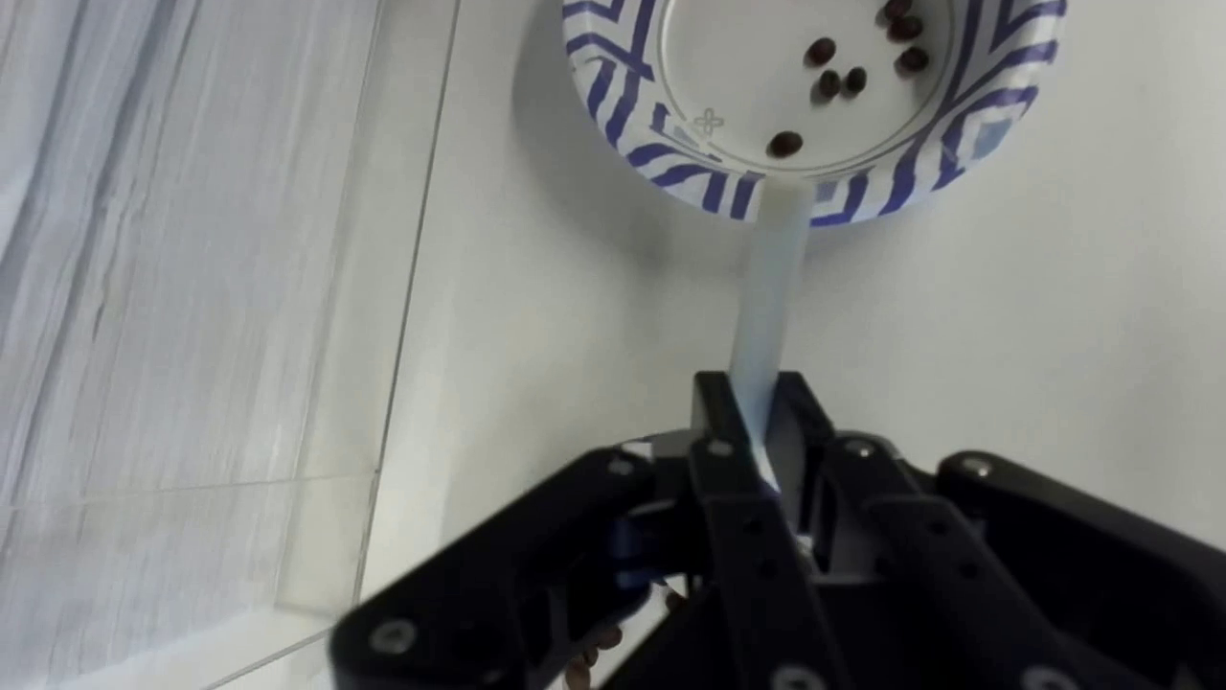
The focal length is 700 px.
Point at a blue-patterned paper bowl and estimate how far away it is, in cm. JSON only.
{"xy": [613, 80], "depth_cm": 23.2}
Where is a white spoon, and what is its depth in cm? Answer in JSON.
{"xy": [769, 288], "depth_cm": 16.4}
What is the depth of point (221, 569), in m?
0.223
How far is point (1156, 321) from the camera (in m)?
0.222
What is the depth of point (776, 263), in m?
0.164
